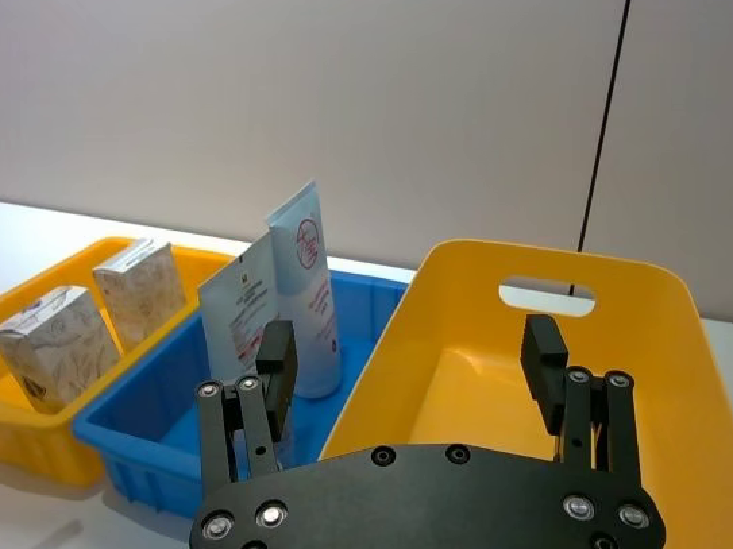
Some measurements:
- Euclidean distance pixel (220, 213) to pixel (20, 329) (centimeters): 34.4
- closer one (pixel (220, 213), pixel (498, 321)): pixel (498, 321)
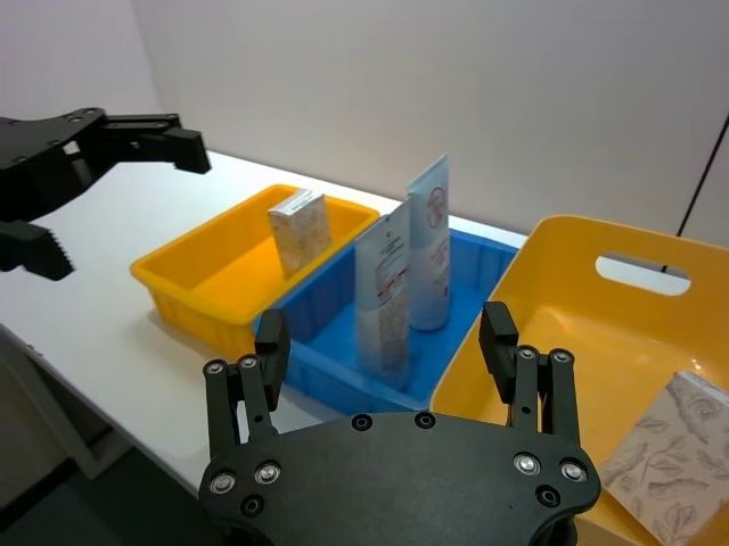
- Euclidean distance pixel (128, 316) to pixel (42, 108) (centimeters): 53.3
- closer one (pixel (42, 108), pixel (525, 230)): pixel (525, 230)
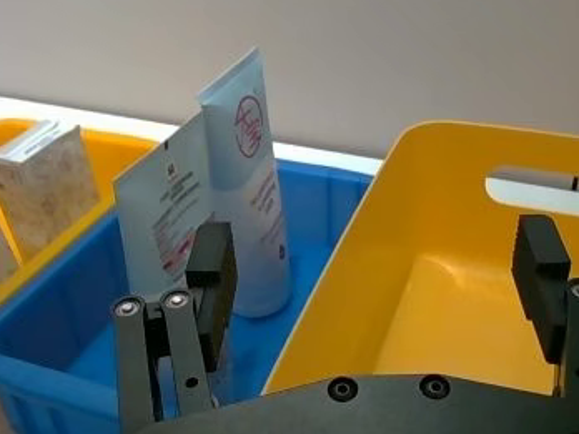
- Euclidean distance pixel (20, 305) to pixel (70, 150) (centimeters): 15.6
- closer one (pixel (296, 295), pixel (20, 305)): pixel (20, 305)
